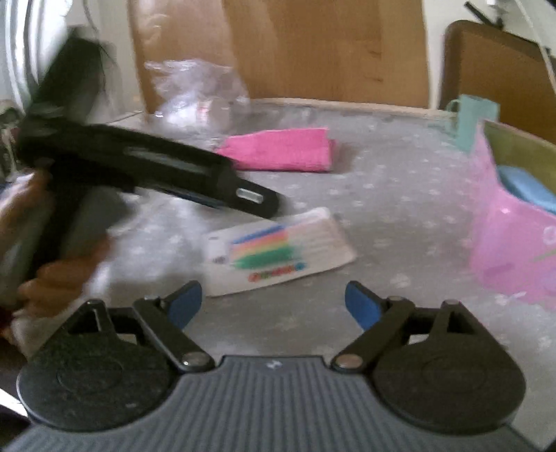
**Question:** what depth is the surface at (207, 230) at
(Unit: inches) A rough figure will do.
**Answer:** about 8 inches

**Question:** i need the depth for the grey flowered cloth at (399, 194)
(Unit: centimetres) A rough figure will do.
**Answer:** about 23 centimetres

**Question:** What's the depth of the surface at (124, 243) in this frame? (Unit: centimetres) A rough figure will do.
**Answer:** about 19 centimetres

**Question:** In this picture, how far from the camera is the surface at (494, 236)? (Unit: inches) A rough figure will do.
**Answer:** about 4 inches

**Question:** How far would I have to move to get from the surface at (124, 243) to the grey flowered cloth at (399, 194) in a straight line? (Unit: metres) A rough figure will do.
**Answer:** about 0.25 metres

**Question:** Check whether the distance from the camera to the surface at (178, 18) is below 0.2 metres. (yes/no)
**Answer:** no

